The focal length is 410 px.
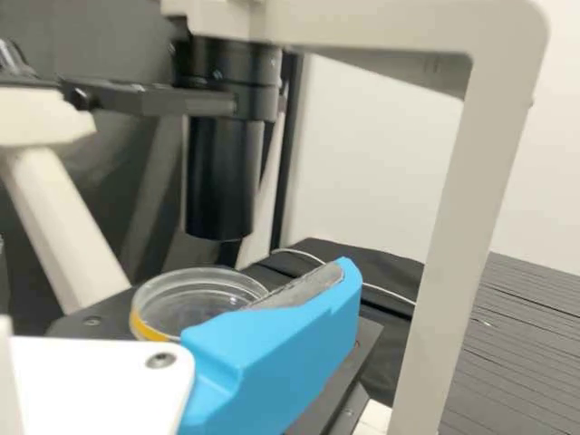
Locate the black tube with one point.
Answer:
(218, 181)

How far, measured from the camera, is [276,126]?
112.3 cm

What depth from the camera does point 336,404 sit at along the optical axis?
0.24 m
